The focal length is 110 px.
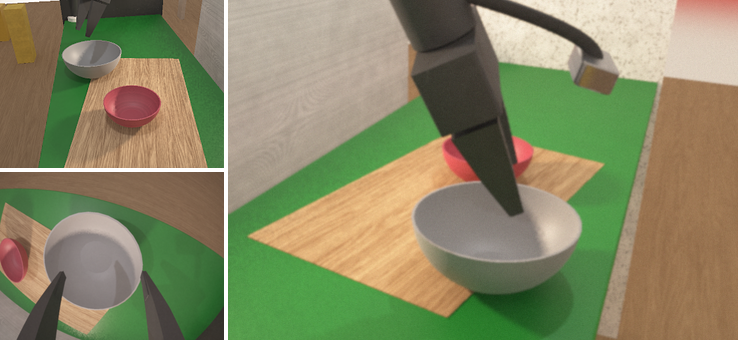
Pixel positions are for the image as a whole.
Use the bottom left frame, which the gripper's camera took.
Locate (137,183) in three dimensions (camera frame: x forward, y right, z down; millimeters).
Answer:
(920, 259, -711)

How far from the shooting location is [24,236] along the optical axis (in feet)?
0.89

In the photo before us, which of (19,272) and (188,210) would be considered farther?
(188,210)

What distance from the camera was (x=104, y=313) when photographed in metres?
0.31

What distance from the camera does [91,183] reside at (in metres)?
0.96

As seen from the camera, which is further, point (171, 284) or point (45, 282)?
point (45, 282)

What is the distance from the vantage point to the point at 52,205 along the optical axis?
242 mm

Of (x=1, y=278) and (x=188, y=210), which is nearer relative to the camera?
(x=1, y=278)

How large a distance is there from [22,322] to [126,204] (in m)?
1.27

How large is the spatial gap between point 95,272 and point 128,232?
5.55 inches

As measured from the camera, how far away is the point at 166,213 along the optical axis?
3.182 ft

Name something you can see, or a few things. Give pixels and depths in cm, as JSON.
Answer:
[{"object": "bowl", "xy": [94, 260], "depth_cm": 26.3}]

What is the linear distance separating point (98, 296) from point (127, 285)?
0.08 meters

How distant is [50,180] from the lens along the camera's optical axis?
38.08 inches

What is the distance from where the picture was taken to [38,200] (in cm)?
24.0

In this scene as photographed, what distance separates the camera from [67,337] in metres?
0.53

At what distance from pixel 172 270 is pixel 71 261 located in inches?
10.03

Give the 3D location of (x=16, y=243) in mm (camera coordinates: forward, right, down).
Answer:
(230, -260, -35)
